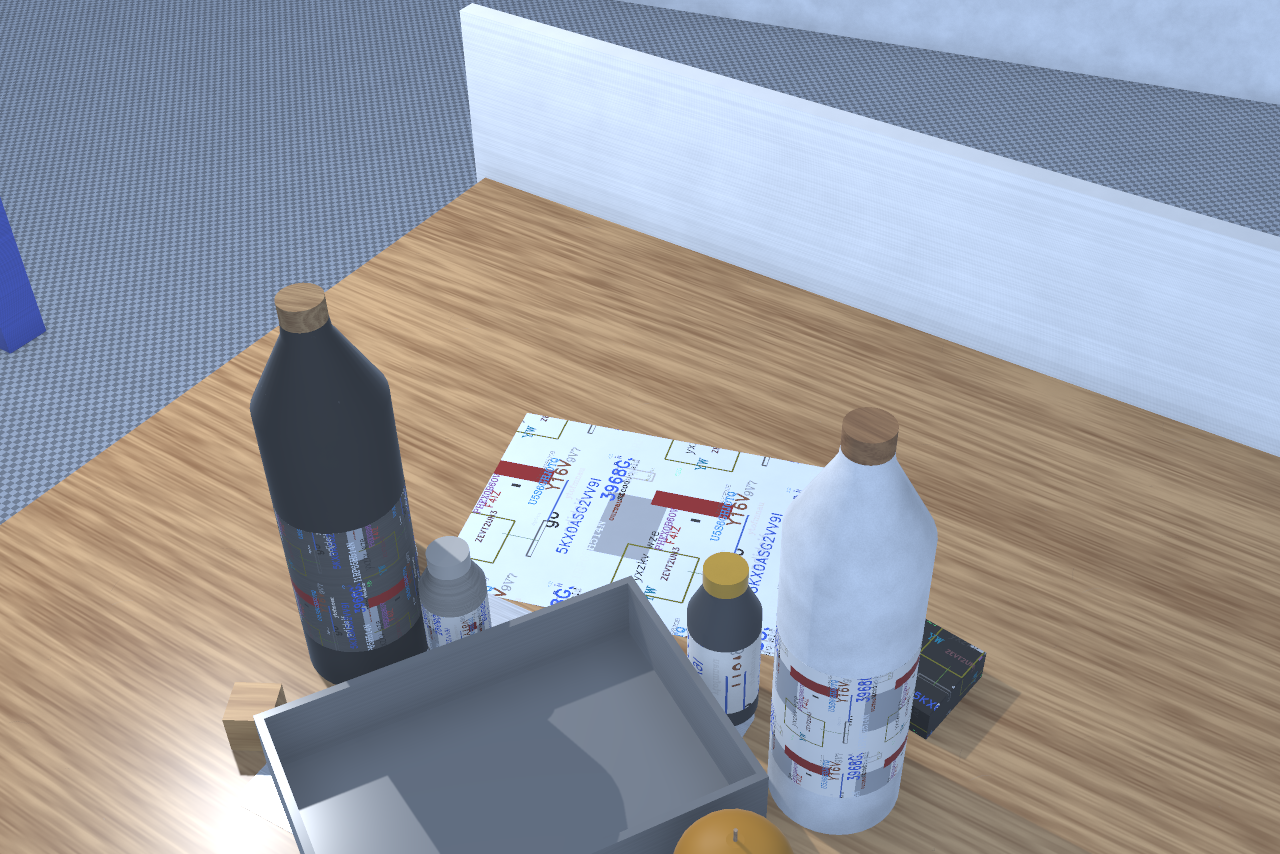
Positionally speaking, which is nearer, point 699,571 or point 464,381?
point 699,571

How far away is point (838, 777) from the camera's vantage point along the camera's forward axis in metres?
0.933

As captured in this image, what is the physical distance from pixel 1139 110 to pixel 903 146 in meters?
1.842

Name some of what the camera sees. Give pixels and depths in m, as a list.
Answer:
- bin (516, 743): 1.028 m

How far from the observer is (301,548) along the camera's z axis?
0.986m

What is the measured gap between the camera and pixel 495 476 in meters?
1.240

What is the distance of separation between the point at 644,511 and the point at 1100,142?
193.8 centimetres

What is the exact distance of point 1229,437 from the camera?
125.7cm

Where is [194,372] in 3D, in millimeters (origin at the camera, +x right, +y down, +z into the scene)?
(-696, -85, 2349)

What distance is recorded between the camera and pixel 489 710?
105.1cm

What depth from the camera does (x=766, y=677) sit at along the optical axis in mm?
1073

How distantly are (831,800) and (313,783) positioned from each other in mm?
344

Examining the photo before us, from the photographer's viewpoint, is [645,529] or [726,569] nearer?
[726,569]

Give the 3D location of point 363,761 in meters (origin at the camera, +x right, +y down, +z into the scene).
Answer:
(-0.188, 0.227, 1.019)

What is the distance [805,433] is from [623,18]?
2.195 meters

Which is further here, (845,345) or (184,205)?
(184,205)

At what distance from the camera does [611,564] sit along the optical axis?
1.161 metres

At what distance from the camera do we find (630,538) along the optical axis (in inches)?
46.54
